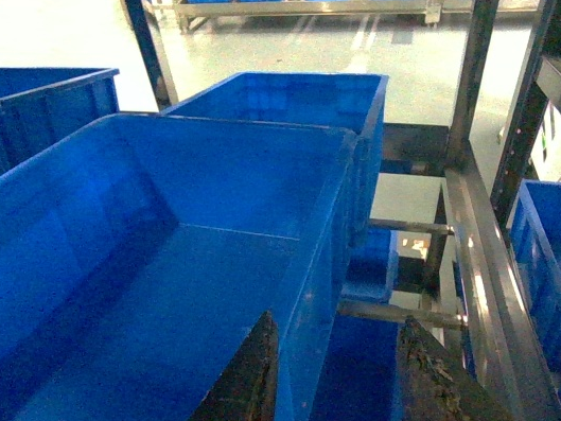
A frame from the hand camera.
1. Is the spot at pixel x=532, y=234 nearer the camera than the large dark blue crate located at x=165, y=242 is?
No
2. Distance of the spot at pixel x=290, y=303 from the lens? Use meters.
0.258 m
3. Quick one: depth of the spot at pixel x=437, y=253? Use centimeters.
108.7 cm
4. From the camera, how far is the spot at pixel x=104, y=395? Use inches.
15.6 in
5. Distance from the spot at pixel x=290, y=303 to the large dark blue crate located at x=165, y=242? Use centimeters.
36.5 cm
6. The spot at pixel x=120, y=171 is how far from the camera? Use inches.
22.5 in
